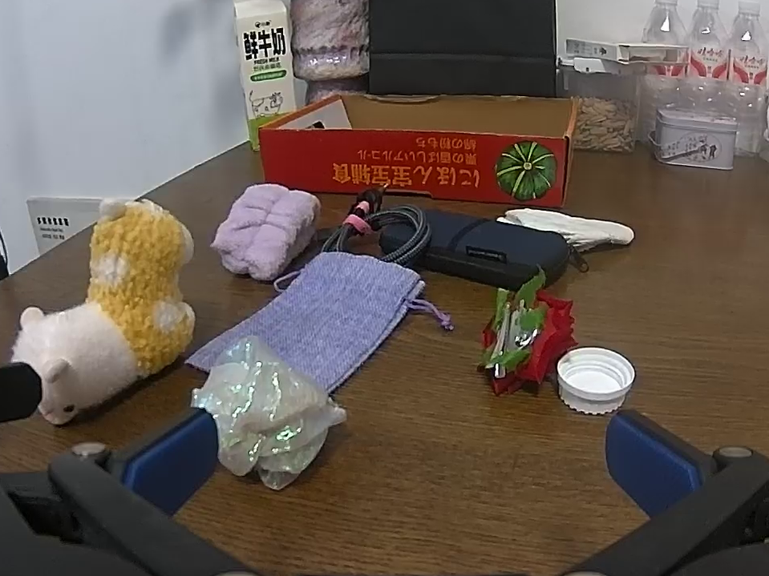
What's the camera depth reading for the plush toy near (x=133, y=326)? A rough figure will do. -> Close to 31 centimeters.
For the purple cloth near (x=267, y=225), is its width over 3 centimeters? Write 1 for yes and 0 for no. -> 1
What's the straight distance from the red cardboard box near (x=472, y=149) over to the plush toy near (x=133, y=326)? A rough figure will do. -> It's about 36 centimeters.
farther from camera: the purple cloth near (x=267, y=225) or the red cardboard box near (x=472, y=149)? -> The red cardboard box lies farther out.
